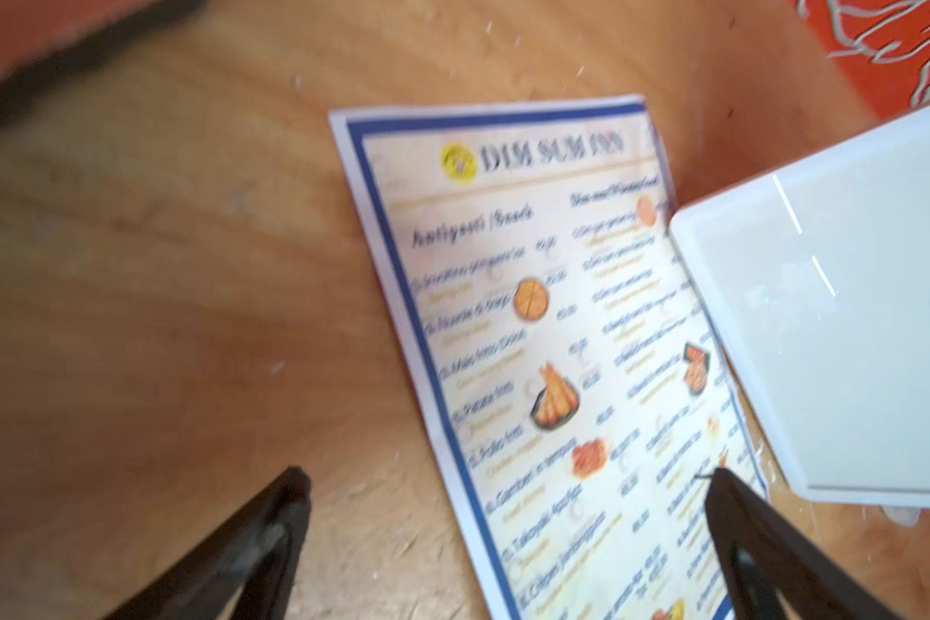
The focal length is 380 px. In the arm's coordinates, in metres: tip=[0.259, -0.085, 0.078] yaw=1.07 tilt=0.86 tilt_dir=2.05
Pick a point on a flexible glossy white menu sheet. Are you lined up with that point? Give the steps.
Flexible glossy white menu sheet: at (515, 205)
Spot straight below the gripper: (418, 440)
Offset right in the image ≈ 0.045 m
Offset up in the image ≈ 0.100 m
Image right, in the arm's axes = (cos(yaw), sin(yaw)) = (cos(1.07), sin(1.07)) = (0.480, 0.877)
Image up, in the arm's axes = (-sin(yaw), cos(yaw)) = (-0.877, 0.480)
Move = offset right × image right + offset up × image up = 0.045 × (0.480, 0.877) + 0.100 × (-0.877, 0.480) = (-0.066, 0.087) m
Goal = tip + move = (0.259, -0.085) + (-0.066, 0.087) = (0.193, 0.002) m
Distance to move = √((-0.066)² + 0.087²) = 0.109 m
Lined up (within 0.02 m)? 0.109 ≥ 0.02, so no
